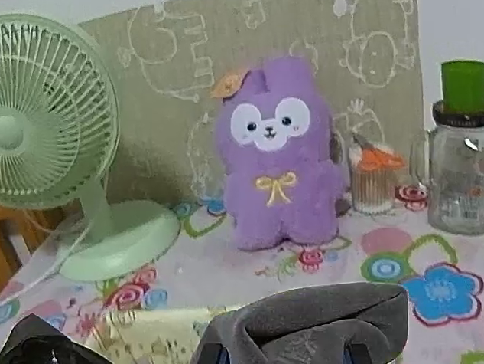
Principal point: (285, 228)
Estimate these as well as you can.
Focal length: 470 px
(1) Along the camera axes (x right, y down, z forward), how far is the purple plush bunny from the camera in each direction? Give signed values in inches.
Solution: (-0.3, -3.5, 19.9)
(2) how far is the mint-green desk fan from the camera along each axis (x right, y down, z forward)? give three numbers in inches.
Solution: (-9.5, -4.3, 15.2)
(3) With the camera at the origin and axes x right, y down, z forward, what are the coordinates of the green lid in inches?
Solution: (7.1, -6.0, 16.8)
